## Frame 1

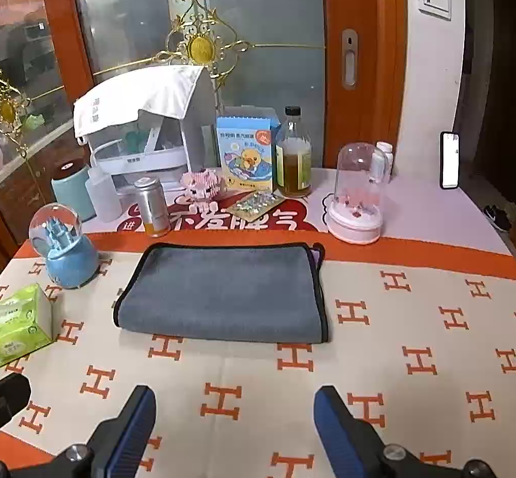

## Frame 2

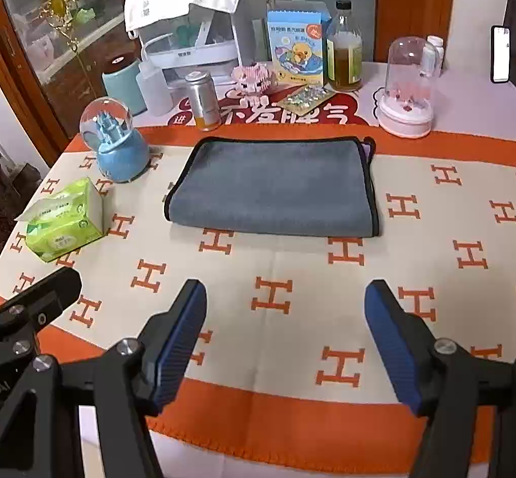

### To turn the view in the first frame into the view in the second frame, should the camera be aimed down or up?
down

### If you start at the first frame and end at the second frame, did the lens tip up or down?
down

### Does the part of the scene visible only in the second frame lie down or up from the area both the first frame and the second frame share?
down

